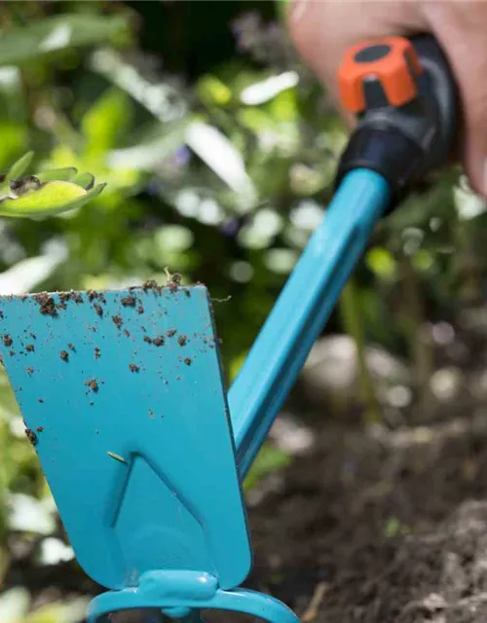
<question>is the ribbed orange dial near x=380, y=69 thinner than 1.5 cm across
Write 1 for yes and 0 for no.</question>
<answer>0</answer>
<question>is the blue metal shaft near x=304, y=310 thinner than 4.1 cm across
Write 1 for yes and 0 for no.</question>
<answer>1</answer>
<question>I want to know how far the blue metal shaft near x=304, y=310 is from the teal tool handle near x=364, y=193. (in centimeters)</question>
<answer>7 cm.</answer>
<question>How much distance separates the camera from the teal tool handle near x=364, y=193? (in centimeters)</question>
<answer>55 cm.</answer>
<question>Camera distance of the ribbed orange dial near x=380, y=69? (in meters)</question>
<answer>0.56 m.</answer>
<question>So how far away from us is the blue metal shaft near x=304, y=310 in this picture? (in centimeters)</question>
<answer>50 cm.</answer>
